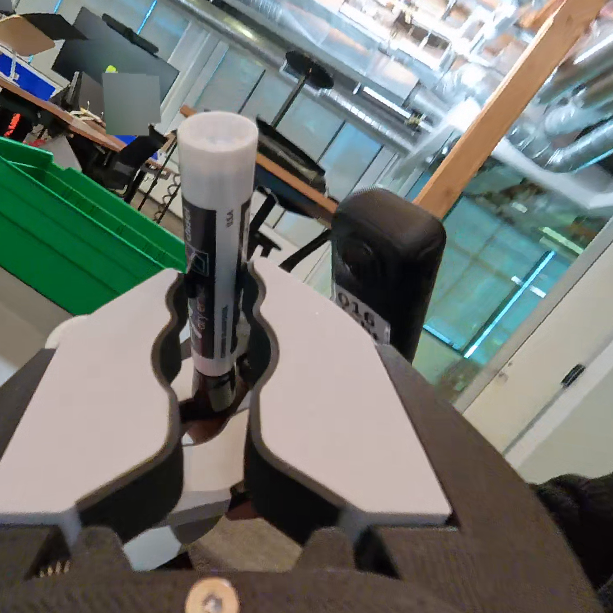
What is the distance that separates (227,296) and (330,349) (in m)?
0.05

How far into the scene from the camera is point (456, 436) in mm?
82

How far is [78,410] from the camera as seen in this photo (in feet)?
0.24

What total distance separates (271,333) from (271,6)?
578.7cm

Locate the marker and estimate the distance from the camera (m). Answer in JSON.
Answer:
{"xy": [215, 257], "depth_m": 0.118}

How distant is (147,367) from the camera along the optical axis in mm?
84

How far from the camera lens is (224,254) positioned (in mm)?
119

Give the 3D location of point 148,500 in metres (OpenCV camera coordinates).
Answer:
(-0.026, 0.031, 0.068)

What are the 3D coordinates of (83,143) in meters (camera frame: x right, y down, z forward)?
(-1.725, -1.252, 3.167)

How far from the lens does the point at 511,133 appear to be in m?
4.00

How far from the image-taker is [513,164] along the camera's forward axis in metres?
4.23

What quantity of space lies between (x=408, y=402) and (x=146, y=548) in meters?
0.24

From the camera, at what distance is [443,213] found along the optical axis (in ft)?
9.58

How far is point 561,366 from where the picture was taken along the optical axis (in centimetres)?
329.8

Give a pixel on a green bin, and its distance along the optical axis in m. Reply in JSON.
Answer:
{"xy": [43, 223], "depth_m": 0.408}
